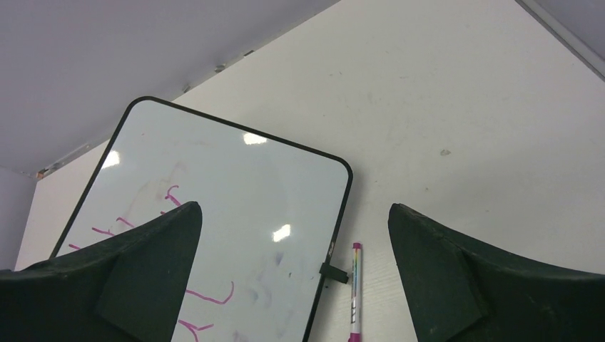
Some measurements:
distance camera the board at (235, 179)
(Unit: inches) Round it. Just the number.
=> 15
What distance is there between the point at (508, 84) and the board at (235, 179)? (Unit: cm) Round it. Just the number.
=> 36
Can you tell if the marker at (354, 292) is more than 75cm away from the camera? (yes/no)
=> no
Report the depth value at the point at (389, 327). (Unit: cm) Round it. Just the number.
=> 33
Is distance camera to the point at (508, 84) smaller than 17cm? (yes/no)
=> no
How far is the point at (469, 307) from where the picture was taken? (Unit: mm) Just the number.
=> 79
